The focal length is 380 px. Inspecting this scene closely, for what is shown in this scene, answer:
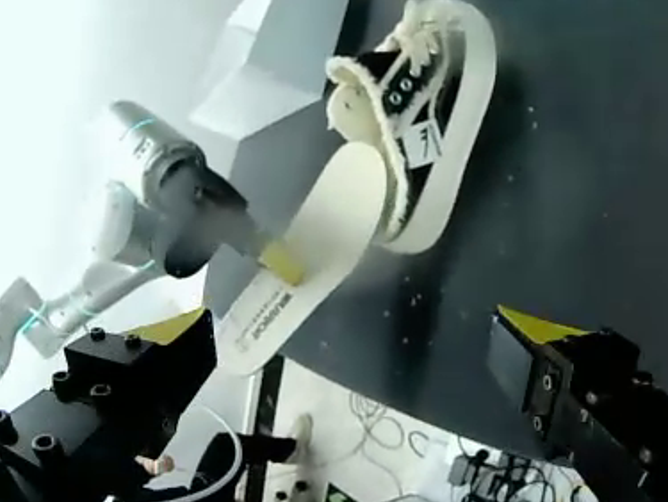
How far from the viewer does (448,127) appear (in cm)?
28.9

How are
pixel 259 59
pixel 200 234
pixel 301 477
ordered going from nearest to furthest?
pixel 200 234 < pixel 259 59 < pixel 301 477

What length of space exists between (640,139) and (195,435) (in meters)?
1.980

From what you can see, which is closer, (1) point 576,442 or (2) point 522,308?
(1) point 576,442

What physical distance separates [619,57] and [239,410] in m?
1.980

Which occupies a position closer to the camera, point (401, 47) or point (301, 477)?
point (401, 47)

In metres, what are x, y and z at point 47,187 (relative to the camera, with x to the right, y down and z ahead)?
(-1.171, -0.194, 1.193)

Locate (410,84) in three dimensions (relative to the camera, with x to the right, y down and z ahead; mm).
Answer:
(62, -133, 278)

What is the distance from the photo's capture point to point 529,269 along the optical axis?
0.247 metres

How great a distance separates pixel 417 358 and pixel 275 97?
480mm

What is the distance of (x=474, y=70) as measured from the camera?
0.284 metres

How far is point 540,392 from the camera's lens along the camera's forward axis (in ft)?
0.231

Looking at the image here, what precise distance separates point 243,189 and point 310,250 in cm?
47.8

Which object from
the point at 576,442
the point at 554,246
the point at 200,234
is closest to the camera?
the point at 576,442

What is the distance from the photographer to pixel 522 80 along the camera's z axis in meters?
0.271

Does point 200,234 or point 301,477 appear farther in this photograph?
point 301,477

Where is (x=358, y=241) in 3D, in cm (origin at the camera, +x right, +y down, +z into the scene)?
(2.0, -0.8, 30.6)

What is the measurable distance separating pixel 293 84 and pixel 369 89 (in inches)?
12.47

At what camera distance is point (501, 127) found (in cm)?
28.6

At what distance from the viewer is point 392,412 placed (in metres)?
1.253

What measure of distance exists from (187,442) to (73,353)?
1.932 m

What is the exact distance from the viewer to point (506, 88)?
0.934 ft

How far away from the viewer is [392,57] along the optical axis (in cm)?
28.6
